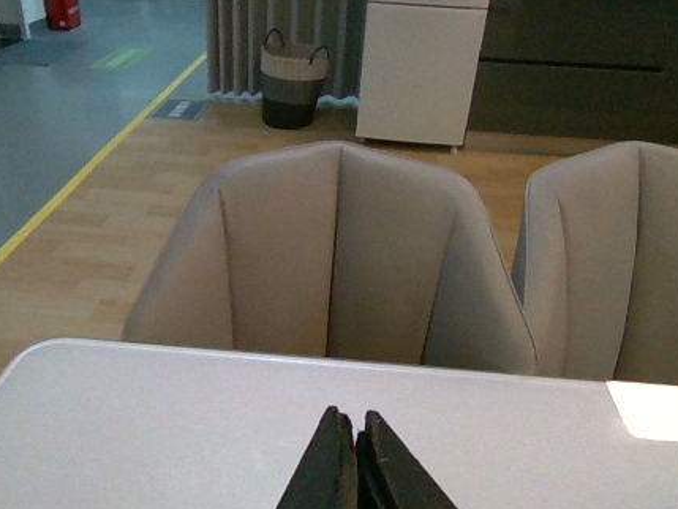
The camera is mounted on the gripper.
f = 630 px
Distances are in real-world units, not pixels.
A straight line from the spot at pixel (542, 487) to the spot at pixel (316, 328) would be 13.8 inches long.
Comparing how far the spot at pixel (542, 487) and the spot at pixel (316, 328) are from the camera, the farther is the spot at pixel (316, 328).
The actual distance between the spot at pixel (602, 462) and the spot at pixel (269, 225) is close to 17.6 inches.
